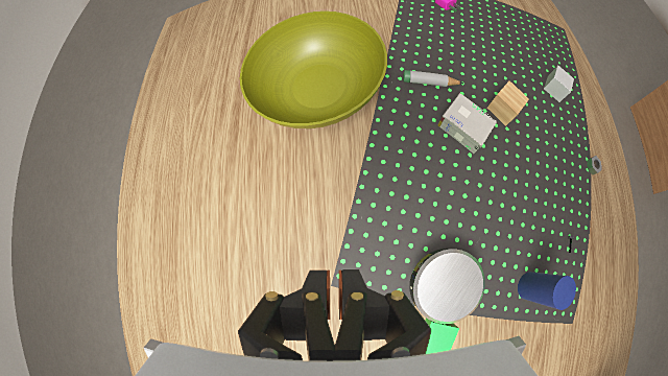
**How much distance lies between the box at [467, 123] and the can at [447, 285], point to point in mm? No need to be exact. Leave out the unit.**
192

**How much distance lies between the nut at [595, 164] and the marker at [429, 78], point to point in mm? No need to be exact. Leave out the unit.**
316

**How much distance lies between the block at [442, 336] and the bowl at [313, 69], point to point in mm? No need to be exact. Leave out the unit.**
393

